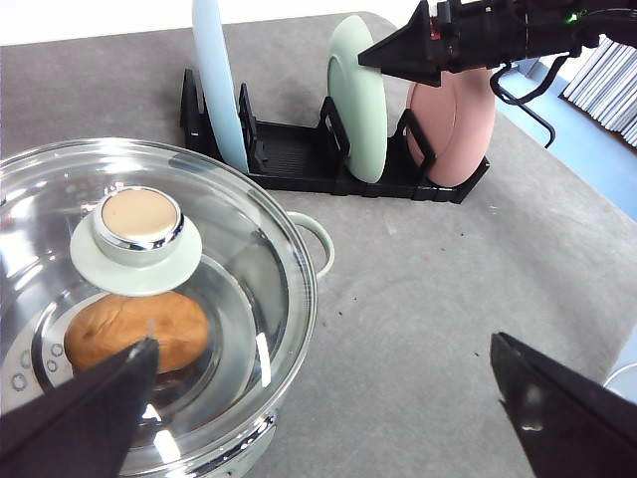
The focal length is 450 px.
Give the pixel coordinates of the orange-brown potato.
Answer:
(135,334)

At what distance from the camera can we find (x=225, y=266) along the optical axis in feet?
1.375

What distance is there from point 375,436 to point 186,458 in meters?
0.220

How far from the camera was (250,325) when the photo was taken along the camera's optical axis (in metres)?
0.400

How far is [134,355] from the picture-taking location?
10.0 cm

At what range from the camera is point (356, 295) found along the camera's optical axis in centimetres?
51.2

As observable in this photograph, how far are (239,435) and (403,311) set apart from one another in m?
0.292

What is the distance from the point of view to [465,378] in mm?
487

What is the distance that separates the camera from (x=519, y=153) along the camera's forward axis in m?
0.849

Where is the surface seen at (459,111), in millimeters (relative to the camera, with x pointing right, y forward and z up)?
(153, 542, 152)

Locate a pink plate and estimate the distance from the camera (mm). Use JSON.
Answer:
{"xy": [453, 119], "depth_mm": 554}

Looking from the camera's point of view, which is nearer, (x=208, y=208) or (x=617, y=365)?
(x=208, y=208)

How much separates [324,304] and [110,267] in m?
0.271

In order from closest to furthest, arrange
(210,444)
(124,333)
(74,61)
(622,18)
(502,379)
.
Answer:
(502,379) → (210,444) → (124,333) → (622,18) → (74,61)

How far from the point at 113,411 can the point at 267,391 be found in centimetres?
19.8

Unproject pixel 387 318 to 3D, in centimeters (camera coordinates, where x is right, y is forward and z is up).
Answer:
(6.3, 50.5, -8.9)

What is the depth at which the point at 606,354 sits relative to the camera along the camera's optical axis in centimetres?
58.4

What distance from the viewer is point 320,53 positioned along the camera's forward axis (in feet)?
2.777
